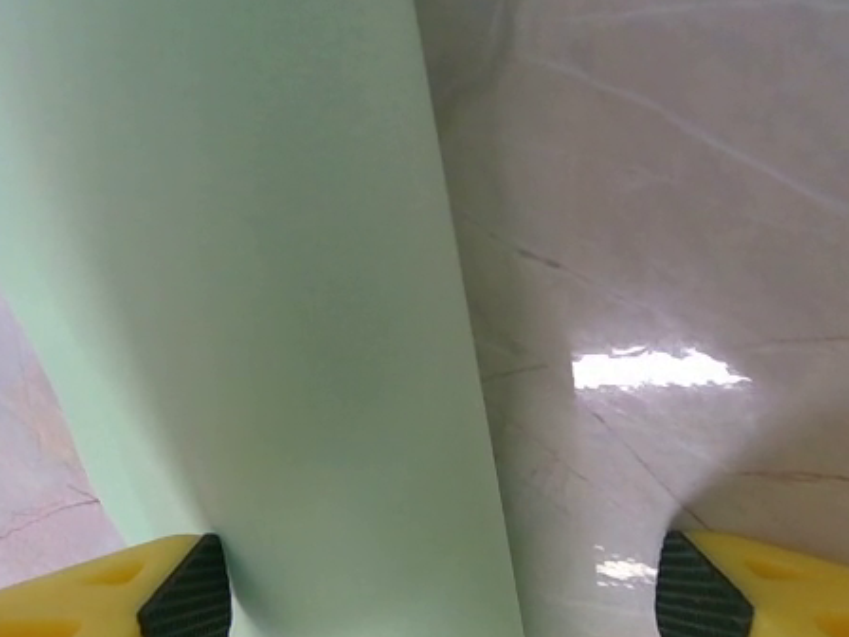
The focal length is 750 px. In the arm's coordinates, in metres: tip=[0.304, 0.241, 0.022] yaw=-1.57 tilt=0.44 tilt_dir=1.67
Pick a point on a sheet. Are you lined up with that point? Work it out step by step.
Sheet: at (211, 211)
Spot straight below the gripper: (468, 521)
Gap right in the picture ≈ -0.034 m
Gap up in the picture ≈ 0.040 m
Picture right, in the arm's axes = (cos(yaw), sin(yaw)) = (cos(-1.57), sin(-1.57)) = (0.001, -1.000)
Picture up, in the arm's axes = (-sin(yaw), cos(yaw)) = (1.000, 0.001)
Move = gap right × picture right + gap up × picture up = -0.034 × (0.001, -1.000) + 0.040 × (1.000, 0.001) = (0.040, 0.034) m
Goal = tip + move = (0.304, 0.241) + (0.040, 0.034) = (0.344, 0.275) m
Distance to move = √(0.040² + 0.034²) = 0.052 m
Lined up (within 0.02 m)? 0.052 ≥ 0.02, so no
